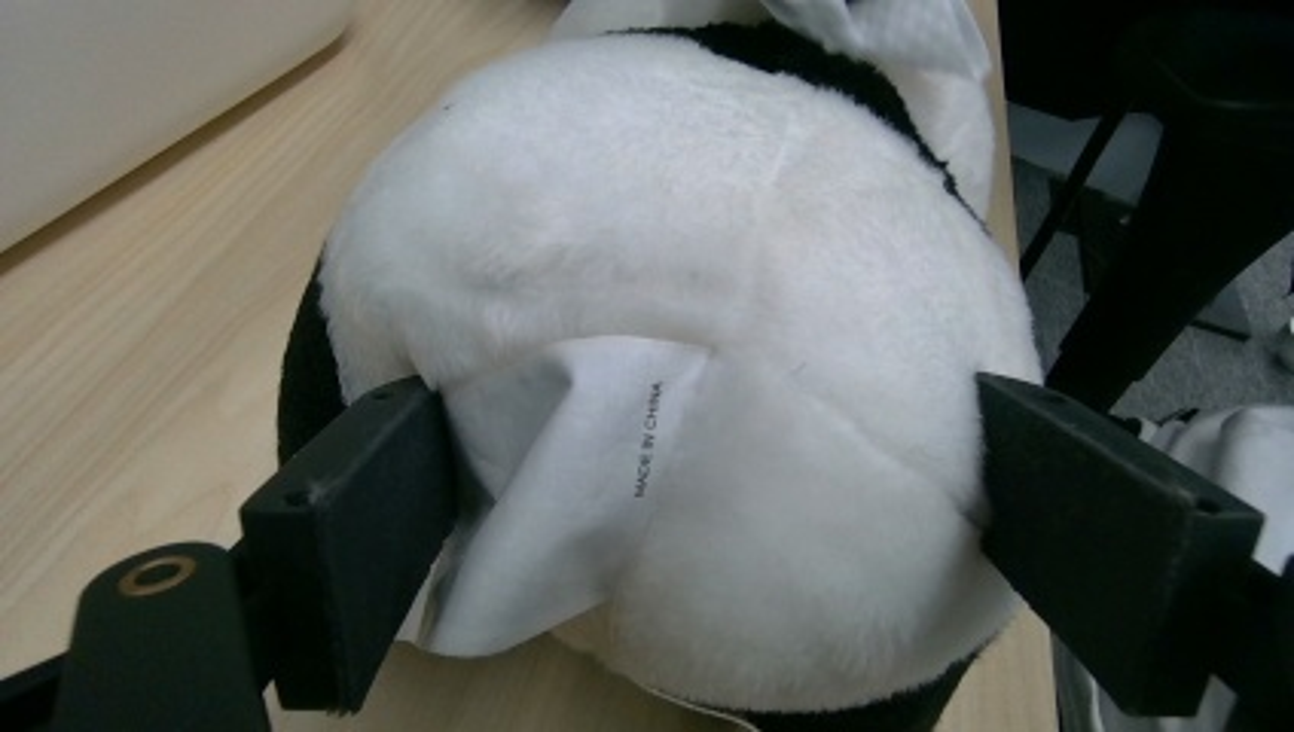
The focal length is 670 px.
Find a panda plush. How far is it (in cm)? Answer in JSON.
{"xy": [663, 251], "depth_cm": 8.1}
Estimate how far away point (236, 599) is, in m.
0.058
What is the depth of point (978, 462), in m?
0.086
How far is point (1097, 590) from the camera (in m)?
0.070
